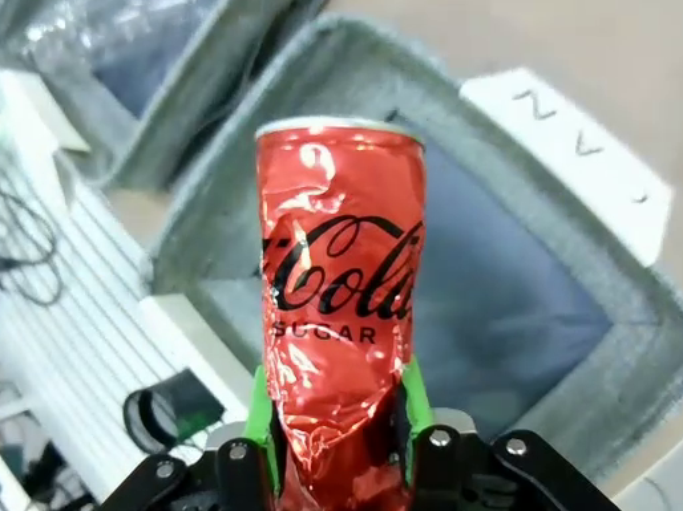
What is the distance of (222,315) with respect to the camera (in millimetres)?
338

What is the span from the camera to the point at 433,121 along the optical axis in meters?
0.31

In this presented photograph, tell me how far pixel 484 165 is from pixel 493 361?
0.13m

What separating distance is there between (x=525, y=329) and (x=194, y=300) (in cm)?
22.8

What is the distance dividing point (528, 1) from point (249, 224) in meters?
0.26

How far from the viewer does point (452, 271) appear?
320 millimetres

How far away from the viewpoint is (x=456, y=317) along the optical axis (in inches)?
12.61

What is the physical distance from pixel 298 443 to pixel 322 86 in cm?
23.0

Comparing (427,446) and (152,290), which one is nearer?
(427,446)

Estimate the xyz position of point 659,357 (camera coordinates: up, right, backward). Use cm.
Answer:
(-5.5, 18.0, -22.7)

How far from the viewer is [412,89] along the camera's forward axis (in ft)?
1.00

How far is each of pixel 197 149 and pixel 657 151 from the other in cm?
32.8

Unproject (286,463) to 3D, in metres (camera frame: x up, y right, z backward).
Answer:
(-0.056, -0.015, -0.120)

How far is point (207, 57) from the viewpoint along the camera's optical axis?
0.28 meters

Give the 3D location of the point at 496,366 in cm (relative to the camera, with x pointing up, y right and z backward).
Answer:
(-7.5, 10.6, -31.1)

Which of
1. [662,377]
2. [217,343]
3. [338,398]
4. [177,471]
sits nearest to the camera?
[177,471]

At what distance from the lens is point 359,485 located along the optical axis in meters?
0.12

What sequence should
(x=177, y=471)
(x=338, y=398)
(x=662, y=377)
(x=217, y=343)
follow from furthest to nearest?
(x=217, y=343) → (x=662, y=377) → (x=338, y=398) → (x=177, y=471)

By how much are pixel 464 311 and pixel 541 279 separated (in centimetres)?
5.7

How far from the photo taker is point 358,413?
119 millimetres

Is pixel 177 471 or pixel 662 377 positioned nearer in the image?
pixel 177 471

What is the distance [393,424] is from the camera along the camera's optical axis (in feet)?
0.40

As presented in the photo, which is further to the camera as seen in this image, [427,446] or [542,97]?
[542,97]
